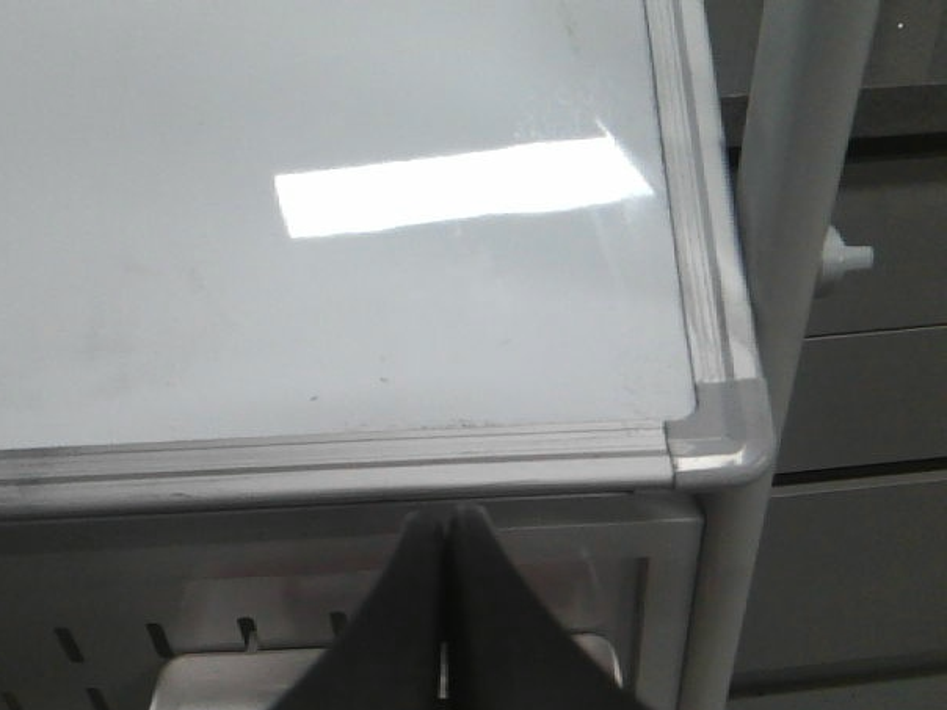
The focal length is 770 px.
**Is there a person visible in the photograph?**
No, there is no person visible in the photograph.

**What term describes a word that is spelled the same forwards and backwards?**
A palindrome

**Give me the fingertip distance to the grey post at pixel (798, 235).**
~0.164 metres

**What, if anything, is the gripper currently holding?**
Nothing

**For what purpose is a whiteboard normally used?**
Writing and drawing with erasable markers

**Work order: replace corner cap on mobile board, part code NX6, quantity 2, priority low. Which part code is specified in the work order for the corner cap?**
The part code specified is NX6.

